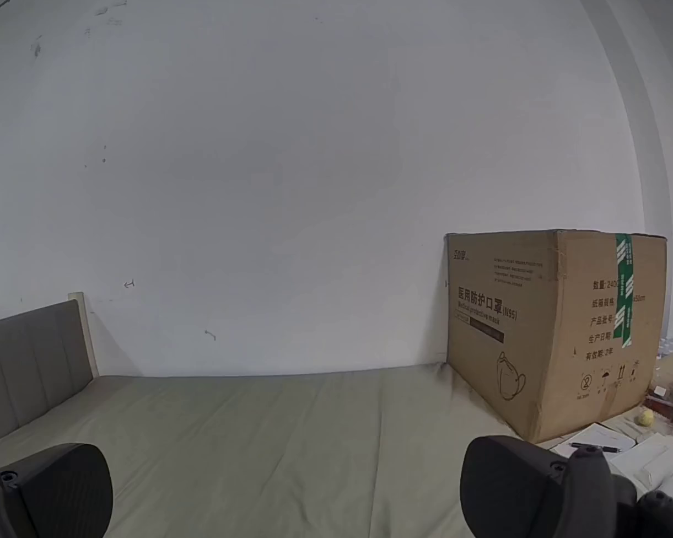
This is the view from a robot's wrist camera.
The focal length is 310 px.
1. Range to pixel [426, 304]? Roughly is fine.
Looks like 47 inches.
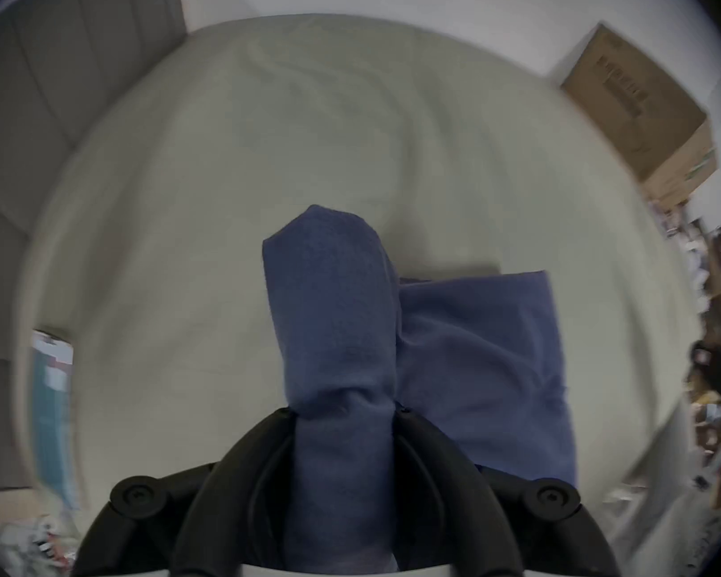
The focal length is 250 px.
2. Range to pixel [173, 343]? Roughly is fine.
Looks like 6 inches.
